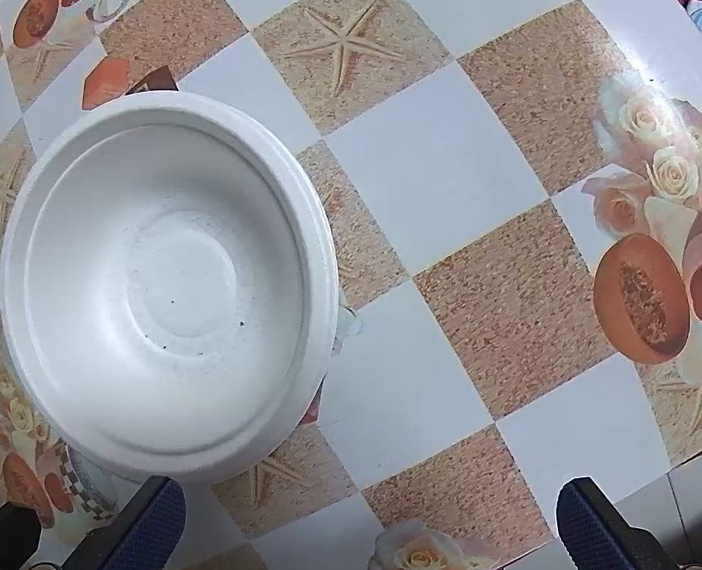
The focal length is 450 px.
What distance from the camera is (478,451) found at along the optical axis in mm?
170

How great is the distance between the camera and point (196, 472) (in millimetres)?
137

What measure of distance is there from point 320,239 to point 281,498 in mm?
125

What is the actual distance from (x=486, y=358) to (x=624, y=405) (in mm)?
64

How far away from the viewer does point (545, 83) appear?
157 millimetres

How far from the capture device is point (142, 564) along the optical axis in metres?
0.077

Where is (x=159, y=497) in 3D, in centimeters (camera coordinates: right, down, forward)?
(-4.5, 4.8, 9.0)

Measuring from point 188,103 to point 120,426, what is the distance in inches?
4.64

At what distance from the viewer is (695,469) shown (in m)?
0.651

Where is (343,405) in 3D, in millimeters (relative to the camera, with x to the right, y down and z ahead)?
(-3, 48, 179)

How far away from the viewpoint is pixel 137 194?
16.9 cm

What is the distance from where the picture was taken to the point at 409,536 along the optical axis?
17.5 cm

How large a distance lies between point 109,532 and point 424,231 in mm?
144

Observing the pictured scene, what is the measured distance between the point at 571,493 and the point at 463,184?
0.385 feet

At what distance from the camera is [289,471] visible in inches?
7.25

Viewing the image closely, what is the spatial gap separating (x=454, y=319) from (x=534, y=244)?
0.043 m

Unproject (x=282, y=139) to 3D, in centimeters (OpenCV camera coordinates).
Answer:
(-2.8, -6.1, 17.9)

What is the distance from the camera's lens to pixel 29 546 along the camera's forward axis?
0.304 feet
